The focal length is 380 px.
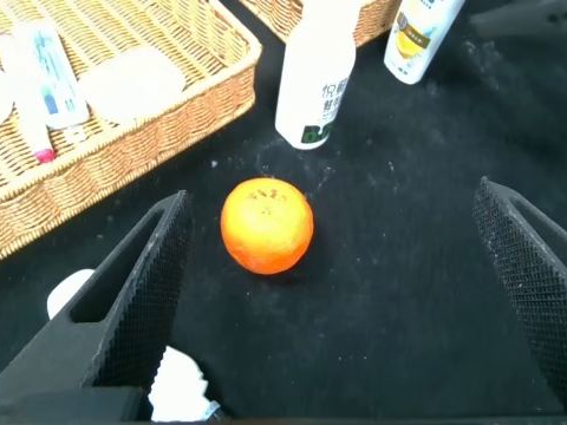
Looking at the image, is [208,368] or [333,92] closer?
[208,368]

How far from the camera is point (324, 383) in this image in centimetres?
29.1

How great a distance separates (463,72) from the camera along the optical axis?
18.49 inches

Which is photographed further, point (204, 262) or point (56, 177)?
point (204, 262)

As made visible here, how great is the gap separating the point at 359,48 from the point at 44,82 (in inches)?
13.51

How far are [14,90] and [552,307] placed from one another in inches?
17.04

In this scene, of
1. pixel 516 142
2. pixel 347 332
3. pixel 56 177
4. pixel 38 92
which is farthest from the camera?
pixel 516 142

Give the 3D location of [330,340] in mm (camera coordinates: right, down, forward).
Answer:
(38, 103, 306)

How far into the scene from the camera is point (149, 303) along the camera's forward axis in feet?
0.293

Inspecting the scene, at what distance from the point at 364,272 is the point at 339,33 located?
0.197m

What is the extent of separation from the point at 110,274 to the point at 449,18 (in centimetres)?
41.5

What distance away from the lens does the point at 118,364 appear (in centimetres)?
7.4

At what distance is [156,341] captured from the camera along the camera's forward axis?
0.305 ft

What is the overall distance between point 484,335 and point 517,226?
270 millimetres

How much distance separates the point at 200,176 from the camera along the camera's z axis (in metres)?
0.361

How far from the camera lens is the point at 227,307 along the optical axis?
309mm

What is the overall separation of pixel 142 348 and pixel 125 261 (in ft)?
0.067

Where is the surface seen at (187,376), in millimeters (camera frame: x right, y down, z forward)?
(-65, 111, 263)

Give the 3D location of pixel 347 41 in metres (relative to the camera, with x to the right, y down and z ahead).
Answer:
(0.051, -0.133, 0.294)

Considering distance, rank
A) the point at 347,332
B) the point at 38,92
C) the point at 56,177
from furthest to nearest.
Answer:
the point at 38,92
the point at 347,332
the point at 56,177

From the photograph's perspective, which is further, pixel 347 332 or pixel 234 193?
pixel 347 332

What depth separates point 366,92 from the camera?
434mm

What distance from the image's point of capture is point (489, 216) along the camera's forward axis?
0.112m
